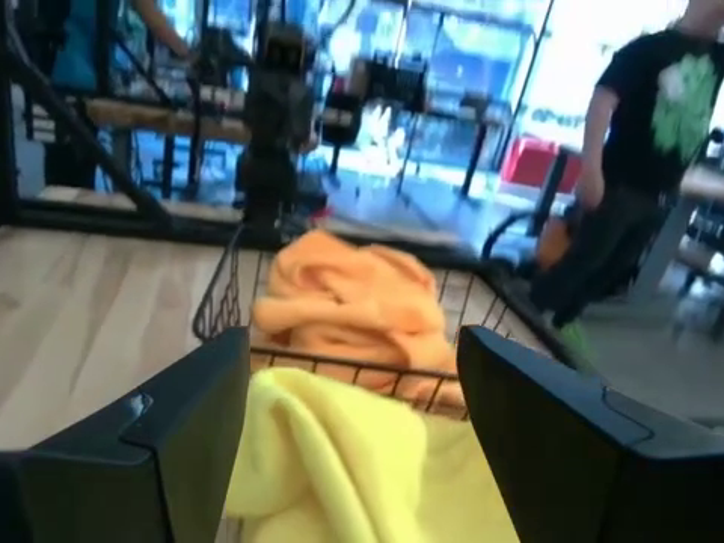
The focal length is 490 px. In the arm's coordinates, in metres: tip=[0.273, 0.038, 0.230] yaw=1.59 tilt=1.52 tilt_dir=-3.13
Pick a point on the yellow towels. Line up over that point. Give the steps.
Yellow towels: at (338, 451)
Going straight down, the gripper lands: below the picture
Gap right in the picture ≈ 0.012 m
Gap up in the picture ≈ 0.076 m
Picture right, in the arm's axes = (cos(yaw), sin(yaw)) = (cos(1.59), sin(1.59)) = (-0.019, 1.000)
Picture up, in the arm's axes = (-sin(yaw), cos(yaw)) = (-1.000, -0.019)
Move = gap right × picture right + gap up × picture up = 0.012 × (-0.019, 1.000) + 0.076 × (-1.000, -0.019) = (-0.076, 0.011) m
Goal = tip + move = (0.273, 0.038) + (-0.076, 0.011) = (0.197, 0.049) m
Length of the move = √((-0.076)² + 0.011²) = 0.077 m
Lined up before the move (within 0.02 m)? 0.077 ≥ 0.02, so no
